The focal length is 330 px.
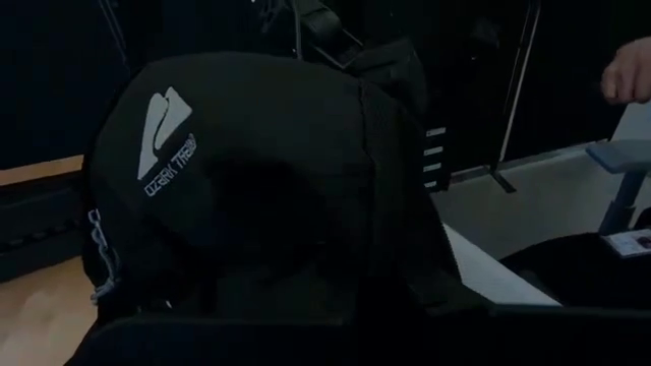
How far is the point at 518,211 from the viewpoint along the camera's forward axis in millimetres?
1708

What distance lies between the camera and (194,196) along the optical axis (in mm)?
100

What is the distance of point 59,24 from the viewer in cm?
95.6

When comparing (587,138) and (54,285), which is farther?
(587,138)

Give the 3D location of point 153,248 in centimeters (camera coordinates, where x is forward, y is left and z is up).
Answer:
(10.4, 5.6, -2.0)

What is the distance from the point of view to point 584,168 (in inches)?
77.79

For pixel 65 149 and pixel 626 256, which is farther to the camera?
pixel 65 149

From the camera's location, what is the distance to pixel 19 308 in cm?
39.5

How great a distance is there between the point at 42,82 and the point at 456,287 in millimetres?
1373

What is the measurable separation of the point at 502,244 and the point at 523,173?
2.164 feet

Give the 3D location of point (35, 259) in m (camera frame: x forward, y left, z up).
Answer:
(0.425, 0.382, -0.096)

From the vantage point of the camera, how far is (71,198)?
0.412 meters

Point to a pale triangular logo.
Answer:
(163, 116)

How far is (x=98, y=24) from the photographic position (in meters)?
0.979

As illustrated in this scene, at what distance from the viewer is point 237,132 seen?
0.097 meters

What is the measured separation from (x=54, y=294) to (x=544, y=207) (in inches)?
78.06

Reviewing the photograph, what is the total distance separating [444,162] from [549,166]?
168.3cm

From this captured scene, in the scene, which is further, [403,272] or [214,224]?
[214,224]
